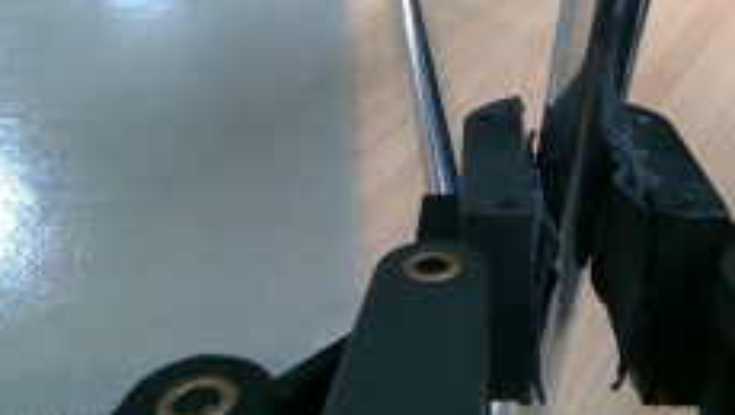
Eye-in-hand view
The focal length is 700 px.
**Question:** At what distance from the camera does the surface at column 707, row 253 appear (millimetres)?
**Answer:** approx. 73 millimetres

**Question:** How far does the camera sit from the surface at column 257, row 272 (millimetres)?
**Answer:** approx. 199 millimetres

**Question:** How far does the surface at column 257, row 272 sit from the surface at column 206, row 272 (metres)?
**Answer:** approx. 0.013 metres

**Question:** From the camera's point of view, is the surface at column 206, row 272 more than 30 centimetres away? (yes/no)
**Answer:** no

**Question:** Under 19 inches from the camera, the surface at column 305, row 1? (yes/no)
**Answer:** yes

